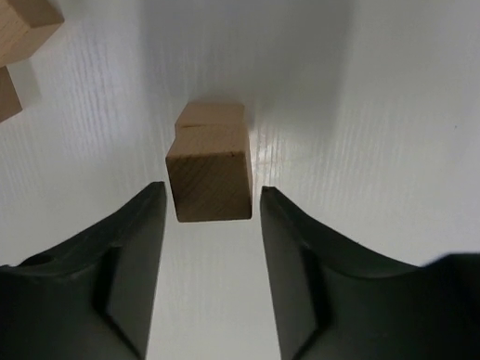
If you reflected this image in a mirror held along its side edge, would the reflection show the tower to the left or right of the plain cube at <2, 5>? left
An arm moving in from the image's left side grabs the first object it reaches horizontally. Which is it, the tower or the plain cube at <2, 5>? the plain cube
